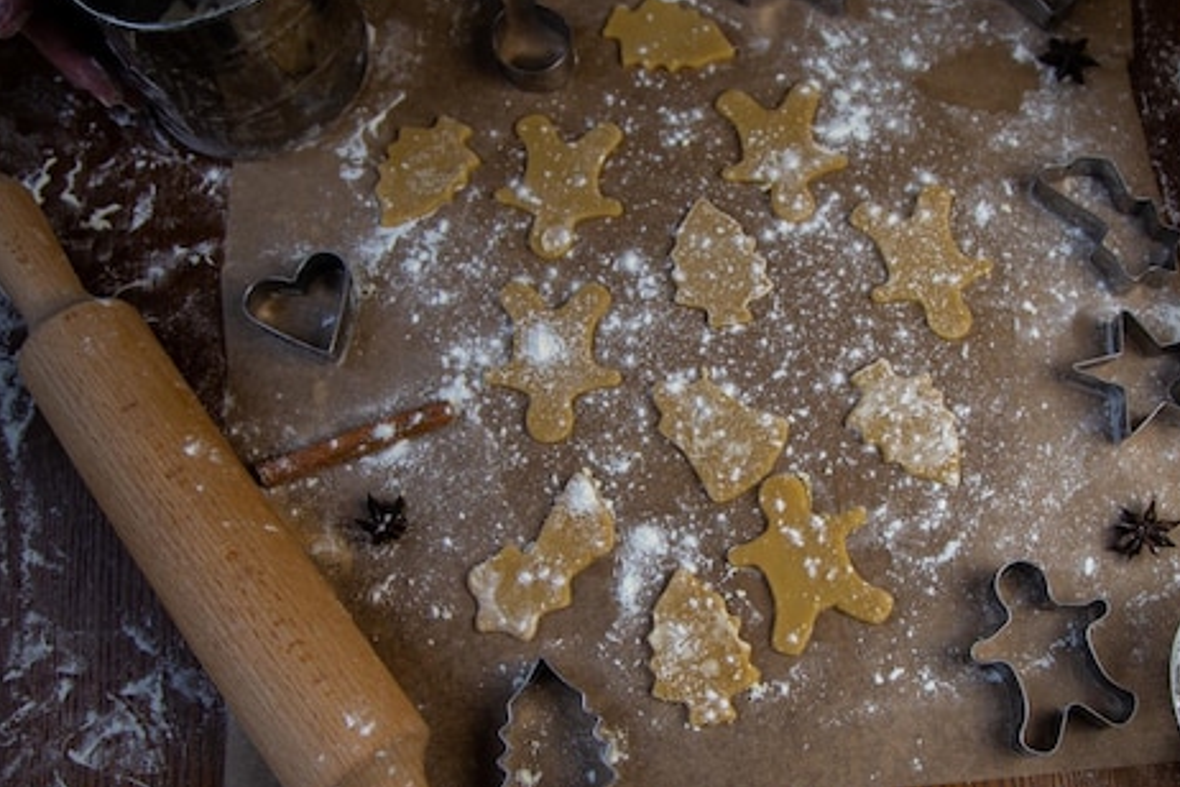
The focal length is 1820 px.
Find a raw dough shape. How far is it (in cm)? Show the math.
Location: (808, 563)
Opposite edges: (772, 479), (828, 609)
Size in pixels = √((828 − 772)² + (609 − 479)²) = 142 px
Physical size ≈ 5.4 cm
Depth = focal length × physical size / size in pixels = 1820 × 5.4 / 142 = 69.2 cm
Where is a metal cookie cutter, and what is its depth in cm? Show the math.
Location: (1051, 660)
Opposite edges: (1010, 563), (1058, 747)
Size in pixels = √((1058 − 1010)² + (747 − 563)²) = 190 px
Physical size ≈ 7.2 cm
Depth = focal length × physical size / size in pixels = 1820 × 7.2 / 190 = 69.0 cm
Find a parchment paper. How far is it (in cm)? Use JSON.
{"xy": [785, 361], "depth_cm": 73.6}
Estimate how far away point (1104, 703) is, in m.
0.683
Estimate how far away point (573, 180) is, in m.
0.767
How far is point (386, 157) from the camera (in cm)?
77.1
